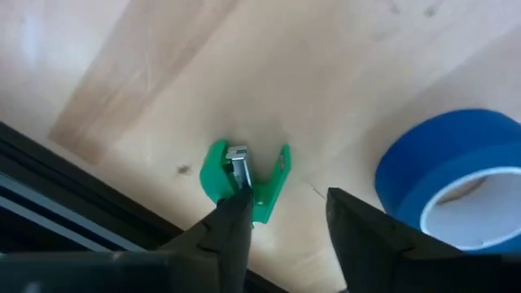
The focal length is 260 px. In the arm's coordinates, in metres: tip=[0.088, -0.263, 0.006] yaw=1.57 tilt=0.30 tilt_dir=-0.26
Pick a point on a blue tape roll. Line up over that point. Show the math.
Blue tape roll: at (456, 183)
Spot straight below the gripper: (287, 187)
Gap right in the picture ≈ 0.059 m
Gap up in the picture ≈ 0.015 m
Picture right, in the arm's axes = (cos(yaw), sin(yaw)) = (cos(1.57), sin(1.57)) = (0.001, 1.000)
Picture up, in the arm's axes = (-sin(yaw), cos(yaw)) = (-1.000, 0.001)
Move = gap right × picture right + gap up × picture up = 0.059 × (0.001, 1.000) + 0.015 × (-1.000, 0.001) = (-0.015, 0.059) m
New position = tip + move = (0.088, -0.263) + (-0.015, 0.059) = (0.073, -0.204) m
Length of the move = √((-0.015)² + 0.059²) = 0.061 m
Lined up before the move (within 0.02 m)? 0.061 ≥ 0.02, so no
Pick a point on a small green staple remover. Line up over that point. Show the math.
Small green staple remover: at (243, 176)
Spot straight below the gripper: (287, 187)
Gap right in the picture ≈ -0.018 m
Gap up in the picture ≈ 0.007 m
Picture right, in the arm's axes = (cos(yaw), sin(yaw)) = (cos(1.57), sin(1.57)) = (0.001, 1.000)
Picture up, in the arm's axes = (-sin(yaw), cos(yaw)) = (-1.000, 0.001)
Move = gap right × picture right + gap up × picture up = -0.018 × (0.001, 1.000) + 0.007 × (-1.000, 0.001) = (-0.007, -0.018) m
New position = tip + move = (0.088, -0.263) + (-0.007, -0.018) = (0.081, -0.281) m
Length of the move = √((-0.007)² + (-0.018)²) = 0.019 m
Lined up before the move (within 0.02 m)? 0.019 < 0.02, so yes
